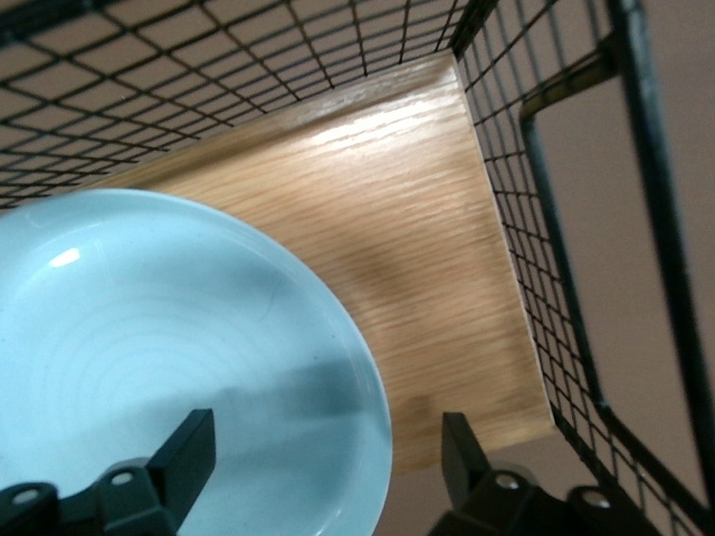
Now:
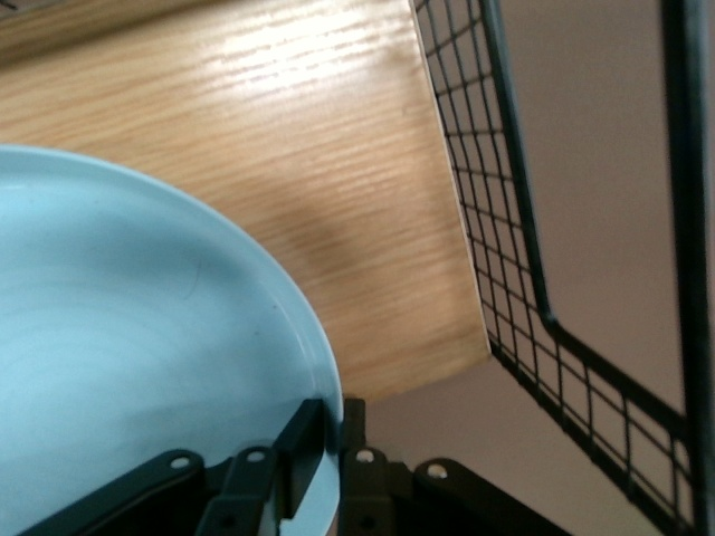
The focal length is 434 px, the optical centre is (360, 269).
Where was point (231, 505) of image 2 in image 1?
on the gripper
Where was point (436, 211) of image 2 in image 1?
[497, 294]
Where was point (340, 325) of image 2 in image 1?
[409, 394]
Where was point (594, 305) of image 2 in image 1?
hidden
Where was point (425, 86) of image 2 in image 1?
[484, 186]
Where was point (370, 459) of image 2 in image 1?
on the gripper
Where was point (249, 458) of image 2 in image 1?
on the gripper
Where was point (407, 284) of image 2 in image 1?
[471, 358]
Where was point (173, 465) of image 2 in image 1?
on the gripper
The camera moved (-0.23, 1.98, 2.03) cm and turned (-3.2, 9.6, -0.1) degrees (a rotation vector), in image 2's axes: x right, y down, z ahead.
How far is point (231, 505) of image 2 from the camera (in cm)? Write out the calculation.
Same point in image 1: it moves with the camera, so can't triangulate
Depth ≈ 9.2 cm
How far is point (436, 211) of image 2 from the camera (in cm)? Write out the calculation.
Same point in image 1: (497, 294)
Lens distortion: small
Corrected for the turn = (497, 294) rotated by (3.2, -9.6, 0.1) degrees = (420, 269)
Shift in y = 269 − 211 = 58 px
Pixels from centre = 269 − 269 = 0 px
Depth = (focal length × move down − pixels from centre × move ahead) / shift = (434 × 1.98 − 0 × 2.03) / 58 = (859.32 − 0) / 58 = 859.32 / 58 = 14.8 cm
